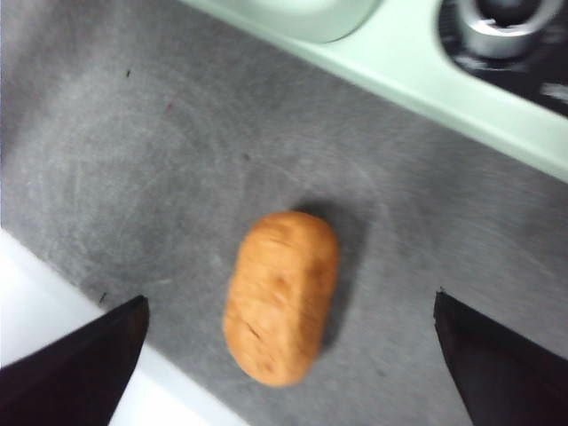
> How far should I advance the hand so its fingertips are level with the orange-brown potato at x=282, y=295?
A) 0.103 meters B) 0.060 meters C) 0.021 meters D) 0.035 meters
B)
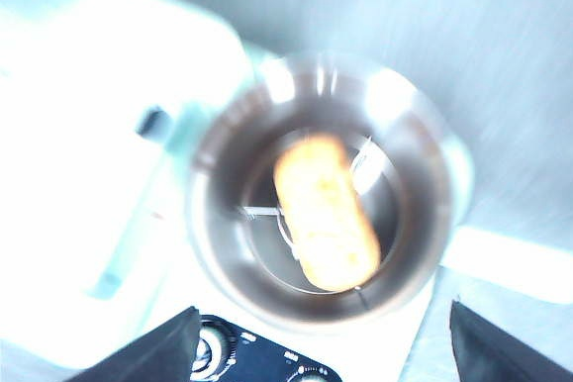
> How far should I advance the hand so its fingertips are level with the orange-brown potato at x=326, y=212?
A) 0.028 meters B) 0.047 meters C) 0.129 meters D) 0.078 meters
C)
